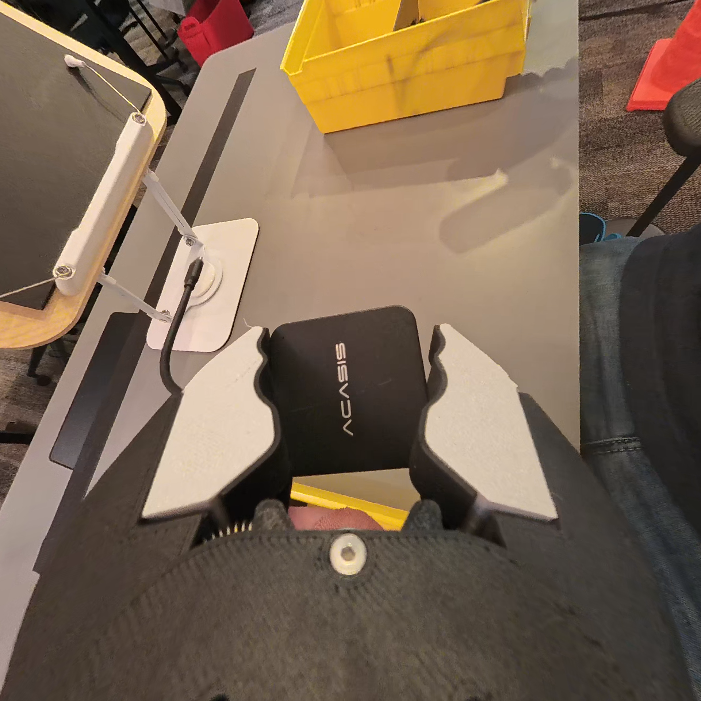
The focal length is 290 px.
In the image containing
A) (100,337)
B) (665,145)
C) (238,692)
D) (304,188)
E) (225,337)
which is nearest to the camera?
(238,692)

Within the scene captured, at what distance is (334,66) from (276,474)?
50.2cm

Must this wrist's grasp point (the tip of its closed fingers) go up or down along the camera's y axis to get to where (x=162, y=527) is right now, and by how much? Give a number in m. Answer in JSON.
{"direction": "down", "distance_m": 0.045}

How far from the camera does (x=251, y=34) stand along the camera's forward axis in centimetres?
218.9

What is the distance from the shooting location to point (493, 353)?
290mm

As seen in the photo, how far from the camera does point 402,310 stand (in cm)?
11.6

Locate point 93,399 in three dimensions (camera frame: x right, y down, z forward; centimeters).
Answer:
(-41.4, 7.9, 47.4)

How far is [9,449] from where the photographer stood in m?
1.648

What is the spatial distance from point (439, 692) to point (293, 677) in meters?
0.018

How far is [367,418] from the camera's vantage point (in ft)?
0.352

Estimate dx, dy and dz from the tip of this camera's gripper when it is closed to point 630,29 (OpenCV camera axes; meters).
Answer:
(1.101, -1.251, 1.014)

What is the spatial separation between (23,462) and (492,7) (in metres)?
0.882

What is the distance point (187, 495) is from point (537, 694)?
64 millimetres

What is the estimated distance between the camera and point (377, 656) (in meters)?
0.039

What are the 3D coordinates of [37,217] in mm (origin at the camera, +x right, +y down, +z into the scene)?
(-291, -124, 273)

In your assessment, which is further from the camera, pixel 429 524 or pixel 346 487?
pixel 346 487

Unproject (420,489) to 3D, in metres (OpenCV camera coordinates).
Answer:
(0.018, 0.035, 0.074)

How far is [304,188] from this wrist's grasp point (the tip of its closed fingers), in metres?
0.403

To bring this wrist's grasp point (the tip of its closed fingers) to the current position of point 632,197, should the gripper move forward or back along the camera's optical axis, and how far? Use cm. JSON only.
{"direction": "forward", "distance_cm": 81.4}

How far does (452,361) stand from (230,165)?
62.2cm

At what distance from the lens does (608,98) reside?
1097mm

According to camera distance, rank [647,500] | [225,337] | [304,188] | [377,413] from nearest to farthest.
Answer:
[377,413] → [647,500] → [225,337] → [304,188]

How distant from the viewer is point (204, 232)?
50.4 centimetres

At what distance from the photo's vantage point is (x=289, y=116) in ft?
1.738

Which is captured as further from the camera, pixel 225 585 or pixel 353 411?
pixel 353 411

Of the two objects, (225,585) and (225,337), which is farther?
(225,337)

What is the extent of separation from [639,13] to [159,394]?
6.975 ft
